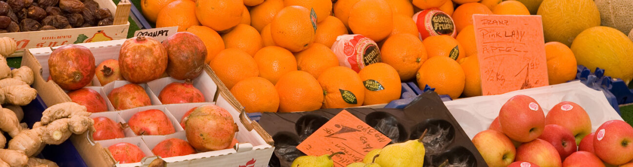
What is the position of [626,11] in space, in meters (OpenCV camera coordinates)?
(1.87, -0.43, 3.29)

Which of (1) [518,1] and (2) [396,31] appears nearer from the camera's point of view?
(2) [396,31]

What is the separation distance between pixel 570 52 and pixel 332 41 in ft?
4.26

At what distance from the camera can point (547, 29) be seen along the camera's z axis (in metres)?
3.26

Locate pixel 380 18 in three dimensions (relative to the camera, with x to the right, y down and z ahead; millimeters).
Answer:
(298, -302, 2555)

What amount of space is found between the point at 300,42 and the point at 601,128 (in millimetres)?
1232

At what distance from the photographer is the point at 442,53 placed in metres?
2.68

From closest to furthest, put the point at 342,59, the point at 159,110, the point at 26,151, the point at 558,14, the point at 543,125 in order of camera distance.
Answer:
the point at 26,151, the point at 159,110, the point at 543,125, the point at 342,59, the point at 558,14

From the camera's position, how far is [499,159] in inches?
80.4

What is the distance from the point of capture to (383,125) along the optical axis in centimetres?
218

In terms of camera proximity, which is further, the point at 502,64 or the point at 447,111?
the point at 502,64

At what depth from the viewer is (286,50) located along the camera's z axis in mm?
2387

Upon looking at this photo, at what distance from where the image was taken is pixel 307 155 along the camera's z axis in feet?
6.21

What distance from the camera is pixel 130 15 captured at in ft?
8.89

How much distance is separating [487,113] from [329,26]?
33.2 inches

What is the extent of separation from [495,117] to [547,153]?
0.45 metres

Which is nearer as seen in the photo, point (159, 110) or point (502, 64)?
point (159, 110)

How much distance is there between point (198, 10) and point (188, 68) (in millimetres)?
599

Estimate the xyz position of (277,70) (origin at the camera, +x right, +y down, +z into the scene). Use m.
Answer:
(-0.17, -0.06, 2.32)

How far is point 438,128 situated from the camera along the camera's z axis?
217 centimetres

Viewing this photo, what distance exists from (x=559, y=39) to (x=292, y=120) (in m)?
2.00

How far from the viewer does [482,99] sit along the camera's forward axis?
2.51m

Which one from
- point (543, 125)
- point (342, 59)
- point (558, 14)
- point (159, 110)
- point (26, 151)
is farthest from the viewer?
point (558, 14)
